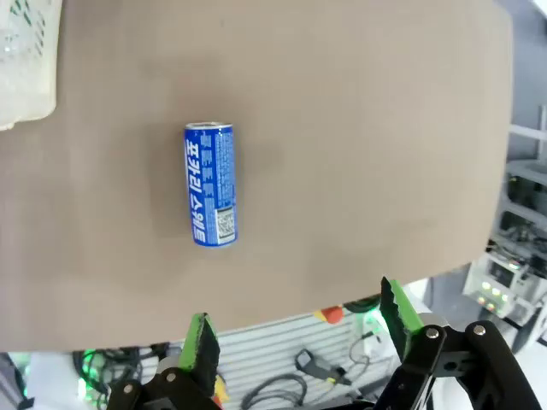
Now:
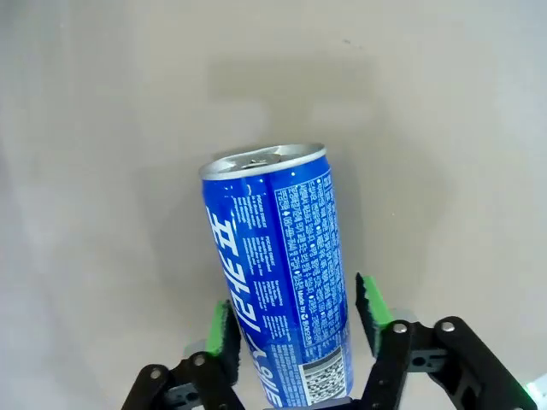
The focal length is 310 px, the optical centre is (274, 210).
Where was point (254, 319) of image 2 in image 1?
[199, 186]
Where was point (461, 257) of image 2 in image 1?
[294, 184]
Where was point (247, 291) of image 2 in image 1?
[199, 173]
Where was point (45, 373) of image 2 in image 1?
[41, 261]
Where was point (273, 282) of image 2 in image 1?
[210, 168]
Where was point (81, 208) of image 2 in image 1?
[112, 140]
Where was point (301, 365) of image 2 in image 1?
[216, 209]
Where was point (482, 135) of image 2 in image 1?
[306, 126]
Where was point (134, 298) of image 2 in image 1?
[129, 191]
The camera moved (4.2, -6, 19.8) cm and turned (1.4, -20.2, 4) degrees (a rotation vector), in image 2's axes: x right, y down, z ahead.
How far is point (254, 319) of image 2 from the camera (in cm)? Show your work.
In image 1: (199, 186)
Lens distortion: small
Without the rotation = (199, 186) rotated by (-1.4, 20.2, -4) degrees = (309, 195)
Shift in y = 195 − 319 = -124 px
Pixels from centre = 195 − 210 = -15 px
Depth = (focal length × move down − pixels from centre × move ahead) / shift = (310 × (-6) − (-15) × 19.8) / (-124) = (-1860 − (-297)) / (-124) = -1563 / (-124) = 12.6 cm
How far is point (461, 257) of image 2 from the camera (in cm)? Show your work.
In image 1: (294, 184)
Lens distortion: too large to triangulate
Depth ≈ 16.9 cm
